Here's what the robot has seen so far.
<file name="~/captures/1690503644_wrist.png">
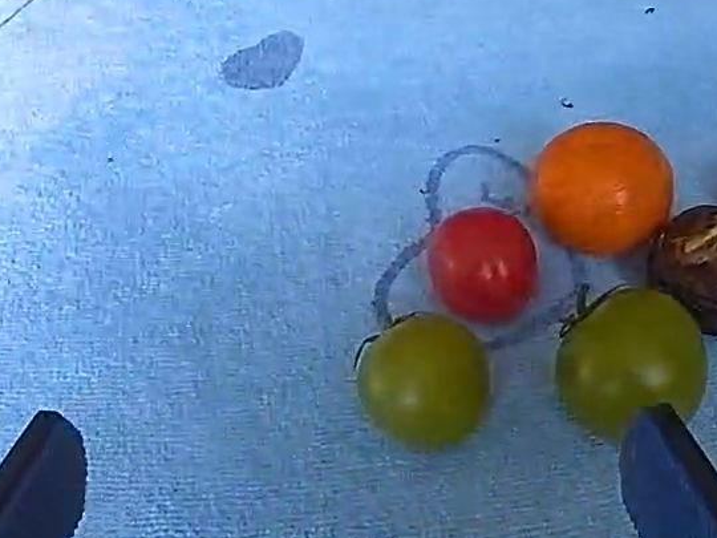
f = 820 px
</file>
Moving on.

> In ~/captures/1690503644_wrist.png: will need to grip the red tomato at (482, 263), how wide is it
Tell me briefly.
I'd estimate 2.8 cm.
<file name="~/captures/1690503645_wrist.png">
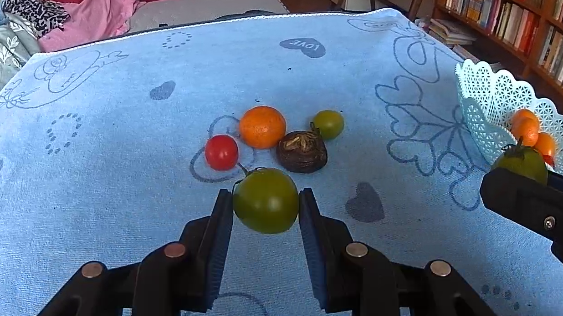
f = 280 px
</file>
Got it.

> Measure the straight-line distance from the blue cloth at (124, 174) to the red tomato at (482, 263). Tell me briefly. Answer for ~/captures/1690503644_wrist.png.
Looks like 12.6 cm.
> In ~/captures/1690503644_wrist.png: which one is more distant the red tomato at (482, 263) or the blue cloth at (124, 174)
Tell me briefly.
It's the blue cloth.
